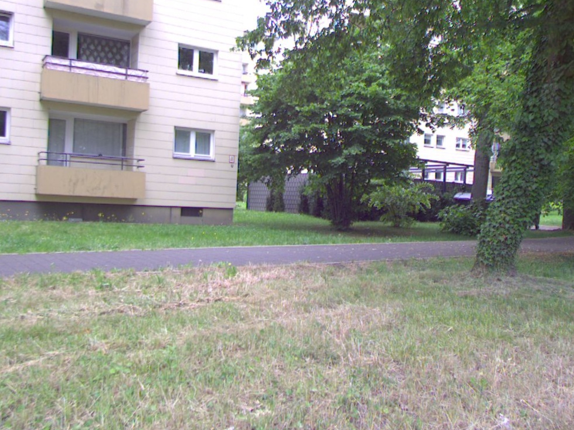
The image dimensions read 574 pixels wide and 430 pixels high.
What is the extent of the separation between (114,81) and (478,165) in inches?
480

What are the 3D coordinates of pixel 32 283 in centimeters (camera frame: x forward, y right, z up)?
(683, -301, -78)

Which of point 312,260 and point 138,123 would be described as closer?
point 312,260

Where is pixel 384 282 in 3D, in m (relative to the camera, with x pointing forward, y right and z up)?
(7.79, 1.30, -0.87)

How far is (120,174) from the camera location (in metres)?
17.3

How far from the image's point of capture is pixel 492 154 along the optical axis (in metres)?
8.44

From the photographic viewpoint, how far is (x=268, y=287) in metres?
7.15

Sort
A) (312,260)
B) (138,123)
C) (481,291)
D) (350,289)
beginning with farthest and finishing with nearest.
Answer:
(138,123), (312,260), (481,291), (350,289)

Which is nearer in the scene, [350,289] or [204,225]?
[350,289]

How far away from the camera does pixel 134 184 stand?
57.4 ft

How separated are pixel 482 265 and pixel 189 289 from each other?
4495 mm

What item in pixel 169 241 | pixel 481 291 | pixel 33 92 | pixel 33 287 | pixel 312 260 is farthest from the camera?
pixel 33 92

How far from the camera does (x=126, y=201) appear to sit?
714 inches

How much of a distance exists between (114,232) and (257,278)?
748cm

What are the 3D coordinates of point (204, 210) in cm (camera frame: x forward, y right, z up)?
(1954, -276, 16)

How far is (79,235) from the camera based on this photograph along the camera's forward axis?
41.4 ft

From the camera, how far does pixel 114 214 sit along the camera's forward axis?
18.0 meters

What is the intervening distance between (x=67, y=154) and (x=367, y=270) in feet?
39.7

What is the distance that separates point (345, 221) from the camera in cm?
1971

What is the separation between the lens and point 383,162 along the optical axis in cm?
1873

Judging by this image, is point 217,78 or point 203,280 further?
point 217,78

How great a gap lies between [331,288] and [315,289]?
0.21 meters

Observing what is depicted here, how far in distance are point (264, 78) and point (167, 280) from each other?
1205cm
